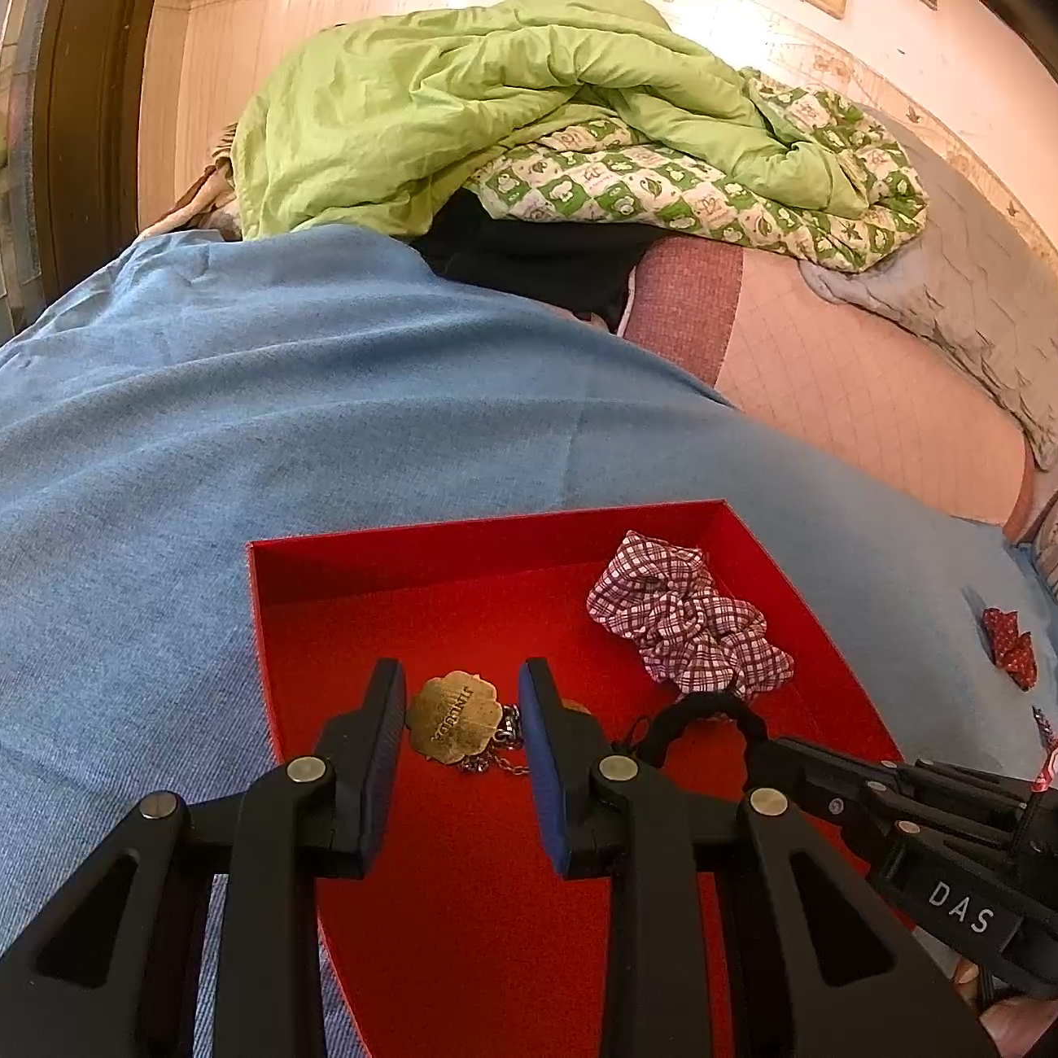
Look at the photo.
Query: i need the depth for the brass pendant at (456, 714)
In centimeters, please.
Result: 11.6 cm or so.
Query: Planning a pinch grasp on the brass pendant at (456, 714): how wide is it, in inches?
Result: The brass pendant at (456, 714): about 0.8 in.
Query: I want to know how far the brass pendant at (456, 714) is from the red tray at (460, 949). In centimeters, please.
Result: Roughly 7.8 cm in a straight line.
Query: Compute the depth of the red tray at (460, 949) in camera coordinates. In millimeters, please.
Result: 111 mm or so.
